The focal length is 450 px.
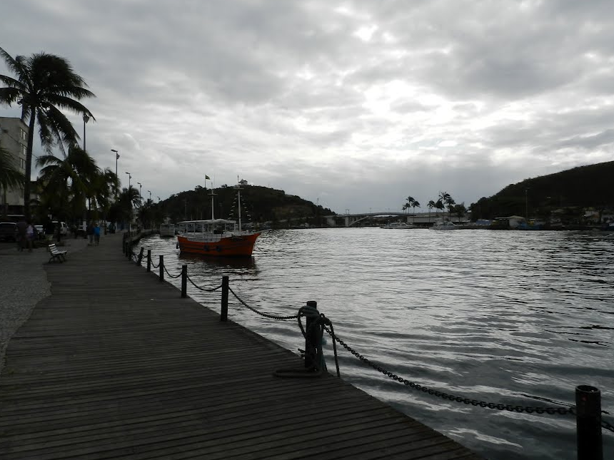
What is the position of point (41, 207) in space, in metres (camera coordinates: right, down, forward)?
(-25.21, -2.19, 43.88)

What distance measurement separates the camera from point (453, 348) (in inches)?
414

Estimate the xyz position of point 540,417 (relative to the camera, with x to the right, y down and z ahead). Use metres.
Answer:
(3.67, 2.95, 6.98)

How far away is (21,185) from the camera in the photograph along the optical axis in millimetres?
25236

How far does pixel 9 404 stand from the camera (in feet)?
16.8

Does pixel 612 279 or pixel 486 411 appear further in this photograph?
pixel 612 279

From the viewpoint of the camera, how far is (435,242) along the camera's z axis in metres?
75.4

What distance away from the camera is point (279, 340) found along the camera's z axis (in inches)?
442

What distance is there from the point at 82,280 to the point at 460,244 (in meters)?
55.7

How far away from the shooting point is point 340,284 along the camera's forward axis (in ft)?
72.9

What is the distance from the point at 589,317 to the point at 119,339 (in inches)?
534

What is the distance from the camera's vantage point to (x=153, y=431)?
4.53m

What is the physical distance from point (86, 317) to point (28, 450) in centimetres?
666

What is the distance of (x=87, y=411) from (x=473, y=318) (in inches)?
460

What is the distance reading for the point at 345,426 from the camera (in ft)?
15.2

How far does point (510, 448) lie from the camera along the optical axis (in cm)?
592

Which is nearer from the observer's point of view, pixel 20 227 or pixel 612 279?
pixel 612 279

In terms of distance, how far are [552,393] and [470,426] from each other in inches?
90.3

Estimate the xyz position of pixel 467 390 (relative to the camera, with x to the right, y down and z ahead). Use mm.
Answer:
(2841, 2828, 7858)

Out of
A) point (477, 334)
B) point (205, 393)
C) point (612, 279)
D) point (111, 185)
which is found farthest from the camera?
point (111, 185)

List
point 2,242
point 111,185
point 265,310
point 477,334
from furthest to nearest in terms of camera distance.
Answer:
point 111,185 > point 2,242 > point 265,310 > point 477,334

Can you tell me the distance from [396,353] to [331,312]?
194 inches

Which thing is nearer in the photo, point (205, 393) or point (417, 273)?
point (205, 393)
